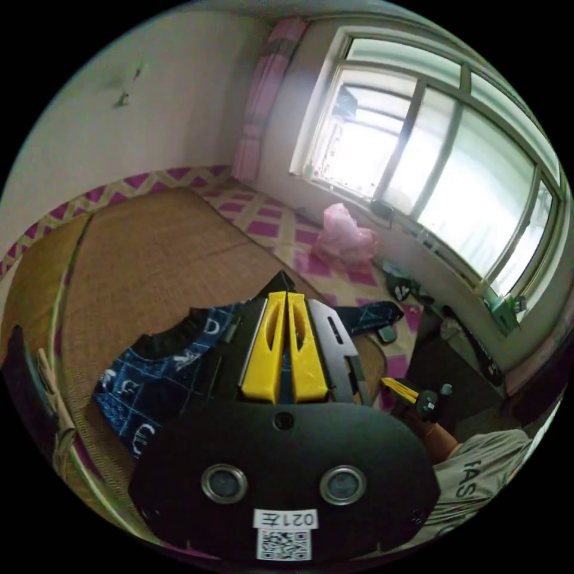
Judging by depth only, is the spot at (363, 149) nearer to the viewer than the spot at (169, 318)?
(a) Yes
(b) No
b
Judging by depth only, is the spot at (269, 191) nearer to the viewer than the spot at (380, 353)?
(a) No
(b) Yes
a
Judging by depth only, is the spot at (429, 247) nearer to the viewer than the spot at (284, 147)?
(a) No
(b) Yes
b
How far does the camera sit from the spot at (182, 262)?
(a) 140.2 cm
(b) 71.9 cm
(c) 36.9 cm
b
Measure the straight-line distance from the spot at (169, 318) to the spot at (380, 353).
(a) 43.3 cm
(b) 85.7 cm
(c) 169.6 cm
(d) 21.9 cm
b
